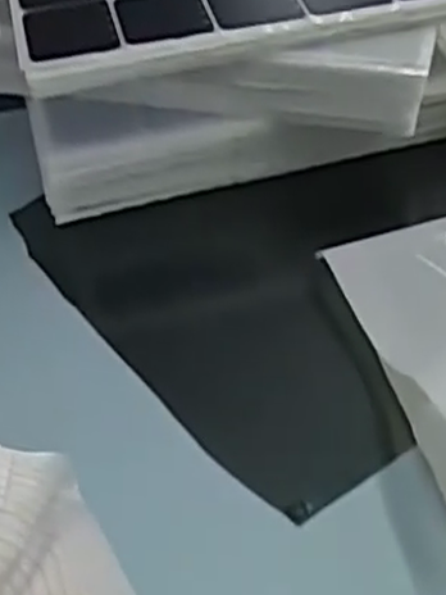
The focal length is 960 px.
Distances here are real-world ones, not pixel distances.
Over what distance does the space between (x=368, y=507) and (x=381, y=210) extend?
0.25 metres

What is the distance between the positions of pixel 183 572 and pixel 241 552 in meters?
0.04

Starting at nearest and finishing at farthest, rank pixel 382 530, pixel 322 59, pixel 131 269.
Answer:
1. pixel 382 530
2. pixel 322 59
3. pixel 131 269

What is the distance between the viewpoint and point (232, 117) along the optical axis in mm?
575

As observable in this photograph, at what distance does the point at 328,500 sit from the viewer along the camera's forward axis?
0.44m

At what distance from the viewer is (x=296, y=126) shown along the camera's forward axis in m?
0.57

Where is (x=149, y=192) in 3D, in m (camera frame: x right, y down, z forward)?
(-0.044, -0.063, 0.589)

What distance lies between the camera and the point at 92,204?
23.14 inches

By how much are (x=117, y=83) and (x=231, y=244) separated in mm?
135

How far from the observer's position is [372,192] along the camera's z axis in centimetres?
62.1

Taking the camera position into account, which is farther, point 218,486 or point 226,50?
point 226,50

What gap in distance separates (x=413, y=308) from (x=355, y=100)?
13.0 centimetres

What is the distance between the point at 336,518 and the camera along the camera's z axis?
0.44m

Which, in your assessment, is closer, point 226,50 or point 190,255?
point 226,50

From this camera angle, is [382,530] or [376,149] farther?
[376,149]

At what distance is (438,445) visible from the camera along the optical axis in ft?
1.40

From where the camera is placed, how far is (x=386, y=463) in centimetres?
44.9

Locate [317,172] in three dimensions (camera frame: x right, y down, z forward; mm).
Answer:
(60, -79, 607)

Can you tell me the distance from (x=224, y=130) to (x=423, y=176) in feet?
0.45

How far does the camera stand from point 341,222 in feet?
2.08

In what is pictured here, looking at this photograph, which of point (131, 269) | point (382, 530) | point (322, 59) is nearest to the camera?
point (382, 530)

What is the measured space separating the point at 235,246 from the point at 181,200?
0.187ft

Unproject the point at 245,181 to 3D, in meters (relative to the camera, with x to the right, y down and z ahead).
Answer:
(0.014, -0.072, 0.599)
